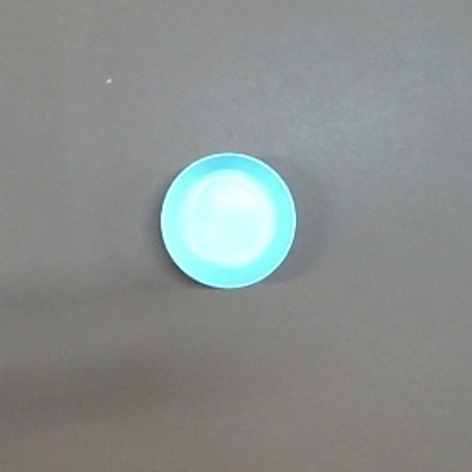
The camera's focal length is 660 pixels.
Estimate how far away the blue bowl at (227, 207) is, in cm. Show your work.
Real size ~ 12.3 cm
Opposite edges: (228, 154), (228, 288)
Size in pixels = 288 - 154 = 134 px
Depth = focal length * real size / size in pixels = 660 * 12.3 / 134 = 60.6 cm
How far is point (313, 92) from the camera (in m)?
0.62
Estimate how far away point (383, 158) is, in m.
0.62
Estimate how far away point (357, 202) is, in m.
0.63
